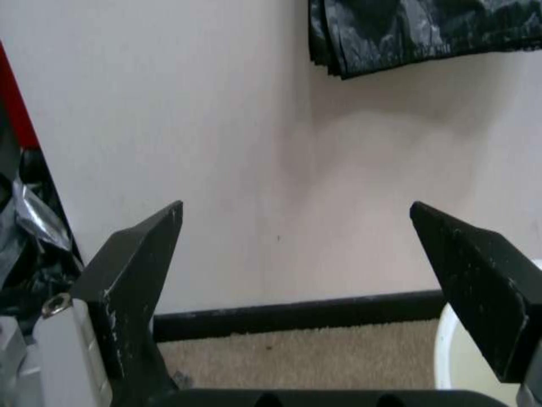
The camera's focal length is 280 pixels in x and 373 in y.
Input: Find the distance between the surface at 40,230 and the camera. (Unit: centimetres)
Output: It's 43.3 centimetres away.
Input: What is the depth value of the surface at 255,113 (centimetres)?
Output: 40.5 centimetres.
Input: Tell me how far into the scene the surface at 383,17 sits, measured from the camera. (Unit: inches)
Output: 11.7 inches or so.
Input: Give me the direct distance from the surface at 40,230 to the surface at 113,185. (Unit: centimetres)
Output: Approximately 12.4 centimetres.
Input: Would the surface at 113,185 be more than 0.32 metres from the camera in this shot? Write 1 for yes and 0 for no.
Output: 1
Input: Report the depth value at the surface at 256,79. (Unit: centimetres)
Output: It's about 38.9 centimetres away.
